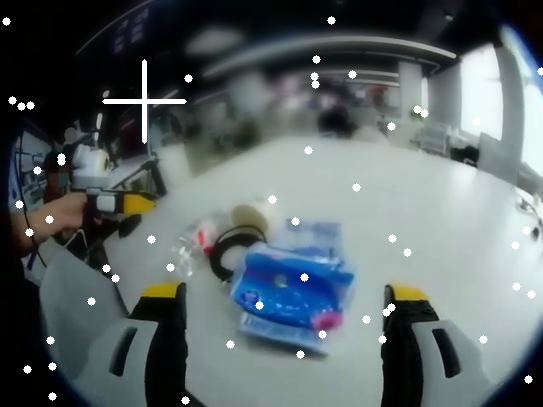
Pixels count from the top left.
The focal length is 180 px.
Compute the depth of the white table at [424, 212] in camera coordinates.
33.4 cm.
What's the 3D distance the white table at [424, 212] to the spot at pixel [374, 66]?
597.7 cm.
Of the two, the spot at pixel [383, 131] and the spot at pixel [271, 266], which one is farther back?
The spot at pixel [383, 131].
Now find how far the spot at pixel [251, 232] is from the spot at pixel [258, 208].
5.0 cm.
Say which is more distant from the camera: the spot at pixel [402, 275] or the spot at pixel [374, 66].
The spot at pixel [374, 66].
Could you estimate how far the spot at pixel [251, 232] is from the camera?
32.6 cm.
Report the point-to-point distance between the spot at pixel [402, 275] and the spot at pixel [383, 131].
299.7 cm.
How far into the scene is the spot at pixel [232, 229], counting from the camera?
31.9 cm.
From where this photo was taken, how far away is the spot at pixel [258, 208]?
31.1 cm.
